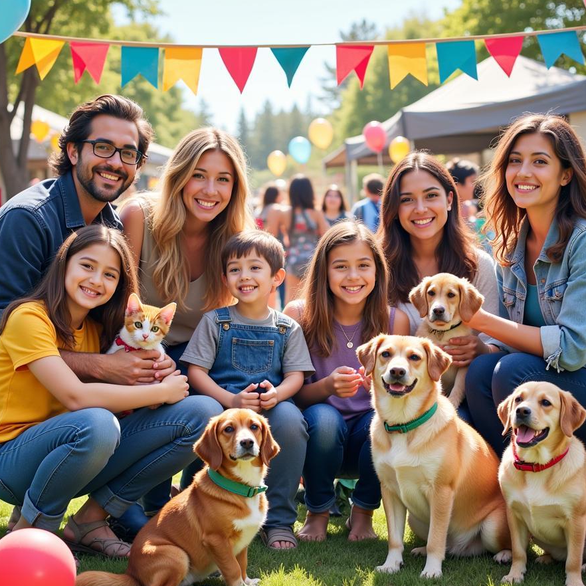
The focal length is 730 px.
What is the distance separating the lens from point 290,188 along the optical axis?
11.7 m

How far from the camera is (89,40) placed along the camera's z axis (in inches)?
259

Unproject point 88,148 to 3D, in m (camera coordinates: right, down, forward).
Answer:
(-1.19, -0.84, 4.28)

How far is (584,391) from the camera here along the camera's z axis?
12.3 feet

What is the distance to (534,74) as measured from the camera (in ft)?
45.7

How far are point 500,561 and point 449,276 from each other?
1658 millimetres

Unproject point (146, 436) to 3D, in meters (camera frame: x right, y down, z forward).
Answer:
(-0.77, 0.76, 3.82)

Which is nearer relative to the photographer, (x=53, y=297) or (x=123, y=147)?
(x=53, y=297)

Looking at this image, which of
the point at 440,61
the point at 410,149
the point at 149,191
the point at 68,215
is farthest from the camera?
the point at 410,149

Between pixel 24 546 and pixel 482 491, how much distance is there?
2.21 m

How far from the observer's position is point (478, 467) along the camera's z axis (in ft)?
12.2

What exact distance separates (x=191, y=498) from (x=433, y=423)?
1246mm

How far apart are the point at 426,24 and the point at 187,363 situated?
62.5m

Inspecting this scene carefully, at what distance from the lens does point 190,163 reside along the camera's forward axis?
467cm

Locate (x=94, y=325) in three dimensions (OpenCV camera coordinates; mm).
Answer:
(-1127, 187, 4138)

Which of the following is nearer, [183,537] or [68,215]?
[183,537]

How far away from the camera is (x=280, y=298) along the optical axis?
13.2m

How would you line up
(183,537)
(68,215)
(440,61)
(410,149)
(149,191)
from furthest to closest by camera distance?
(410,149) → (440,61) → (149,191) → (68,215) → (183,537)

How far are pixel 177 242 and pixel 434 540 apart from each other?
244 centimetres

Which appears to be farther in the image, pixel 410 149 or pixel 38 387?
pixel 410 149

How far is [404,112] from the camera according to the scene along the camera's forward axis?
42.0 ft

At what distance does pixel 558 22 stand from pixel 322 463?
20665 millimetres

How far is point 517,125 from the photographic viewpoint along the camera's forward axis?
4.26 meters
